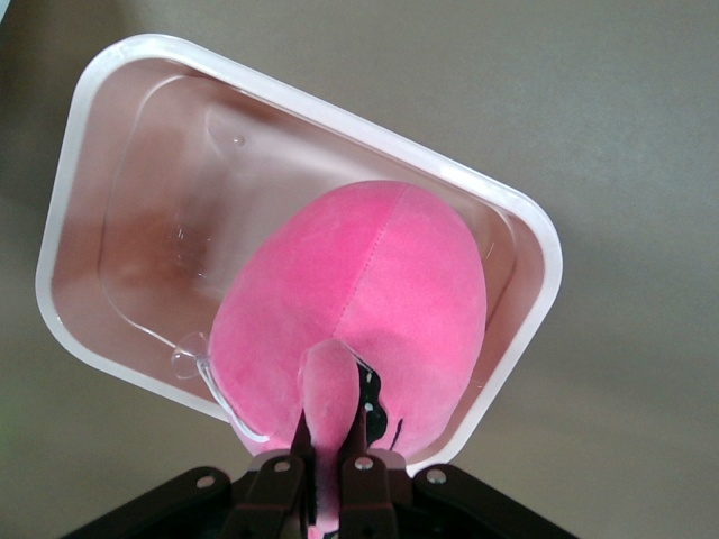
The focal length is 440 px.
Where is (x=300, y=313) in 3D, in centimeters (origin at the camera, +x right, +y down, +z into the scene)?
(-2.6, 1.8, 18.6)

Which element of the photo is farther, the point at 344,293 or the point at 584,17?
the point at 584,17

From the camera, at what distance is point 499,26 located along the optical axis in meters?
0.366

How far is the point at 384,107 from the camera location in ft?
1.276

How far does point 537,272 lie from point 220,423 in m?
0.389

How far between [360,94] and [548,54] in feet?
0.544

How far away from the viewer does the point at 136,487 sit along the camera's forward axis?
534mm

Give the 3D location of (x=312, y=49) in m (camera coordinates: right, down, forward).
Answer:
(-0.043, -0.193, 0.377)

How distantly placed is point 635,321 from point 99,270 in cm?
49.9

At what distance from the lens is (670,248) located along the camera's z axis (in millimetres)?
416

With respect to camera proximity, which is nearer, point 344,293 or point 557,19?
point 344,293

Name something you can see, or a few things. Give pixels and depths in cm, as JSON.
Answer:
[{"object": "toy", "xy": [371, 303], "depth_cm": 18.7}, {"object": "tub", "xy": [85, 224], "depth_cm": 30.6}]

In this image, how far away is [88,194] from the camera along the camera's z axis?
0.295 meters

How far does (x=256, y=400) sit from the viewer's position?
16.7 centimetres

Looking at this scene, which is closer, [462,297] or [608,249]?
[462,297]

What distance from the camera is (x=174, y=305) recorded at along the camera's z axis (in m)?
0.404

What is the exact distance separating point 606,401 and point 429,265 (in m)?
0.387

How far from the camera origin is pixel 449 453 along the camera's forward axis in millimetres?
322
